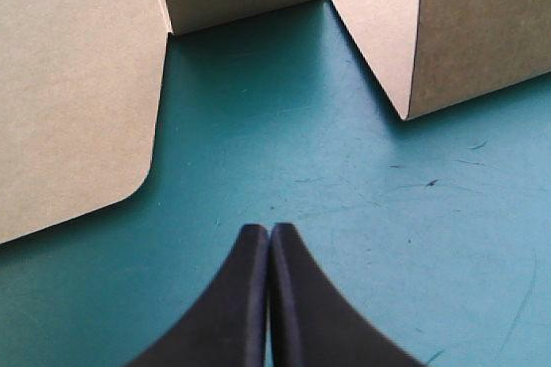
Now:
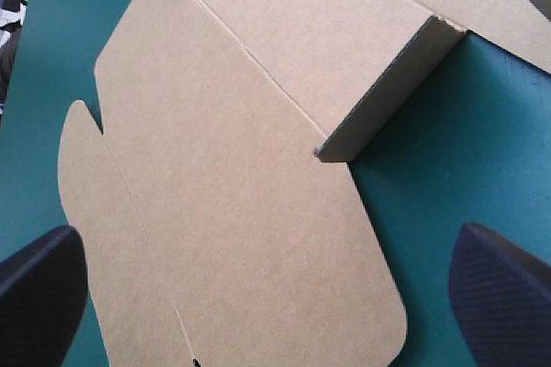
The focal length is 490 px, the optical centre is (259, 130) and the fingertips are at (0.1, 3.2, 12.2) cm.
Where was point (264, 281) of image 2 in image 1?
[11, 94]
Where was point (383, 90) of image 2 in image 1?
out of view
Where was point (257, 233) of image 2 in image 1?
[31, 48]
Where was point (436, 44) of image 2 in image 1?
out of view
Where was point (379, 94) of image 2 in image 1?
out of view
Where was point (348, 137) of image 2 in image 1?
[189, 1]
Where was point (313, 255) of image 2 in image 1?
[84, 93]
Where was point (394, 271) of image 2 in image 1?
[156, 140]
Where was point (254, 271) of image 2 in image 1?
[5, 80]
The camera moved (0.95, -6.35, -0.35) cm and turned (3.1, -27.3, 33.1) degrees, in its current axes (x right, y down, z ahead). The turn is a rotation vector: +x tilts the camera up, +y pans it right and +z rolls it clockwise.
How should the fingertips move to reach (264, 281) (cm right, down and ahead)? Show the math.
Same point in image 1: (11, 94)
Lens distortion: small
Corrected for the turn = (11, 94) rotated by (-3.1, 27.3, -33.1) degrees = (276, 186)
Parallax in y = 186 - 281 = -95 px
Pixels from centre = 186 - 130 = 56 px
Depth = (focal length * move down - pixels from centre * move ahead) / parallax = (490 * (-6.35) - 56 * (-0.35)) / (-95) = (-3111.5 - (-19.6)) / (-95) = -3091.9 / (-95) = 32.5 cm
Right of the camera = (x - centre x) * depth / focal length = (264 - 259) * 32.5 / 490 = 0.3 cm
Down from the camera = (y - centre y) * depth / focal length = (281 - 130) * 32.5 / 490 = 10.0 cm
From the fingertips = (right, down, depth) - fingertips = (0.3, 10.0, 32.5) - (0.1, 3.2, 12.2) = (0.2, 6.8, 20.3) cm
Between the fingers? no
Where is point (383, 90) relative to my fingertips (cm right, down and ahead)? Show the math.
Same point in image 1: out of view, so can't triangulate
Depth by eye ~ 26.6 cm
Right of the camera = (x - centre x) * depth / focal length = (383 - 259) * 26.6 / 490 = 6.7 cm
Down from the camera = (y - centre y) * depth / focal length = (90 - 130) * 26.6 / 490 = -2.2 cm
From the fingertips = (right, down, depth) - fingertips = (6.7, -2.2, 26.6) - (0.1, 3.2, 12.2) = (6.6, -5.4, 14.4) cm
Between the fingers? no
